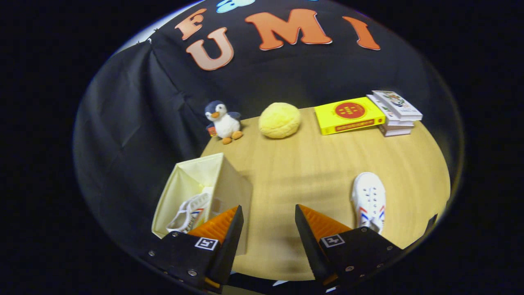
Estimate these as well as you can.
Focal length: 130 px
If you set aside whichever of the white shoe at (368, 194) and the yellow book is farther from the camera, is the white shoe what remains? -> yes
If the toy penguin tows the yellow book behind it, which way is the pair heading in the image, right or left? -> left
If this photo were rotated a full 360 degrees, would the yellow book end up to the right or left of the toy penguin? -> right
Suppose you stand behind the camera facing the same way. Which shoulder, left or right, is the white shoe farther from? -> left
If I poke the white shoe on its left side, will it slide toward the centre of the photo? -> no
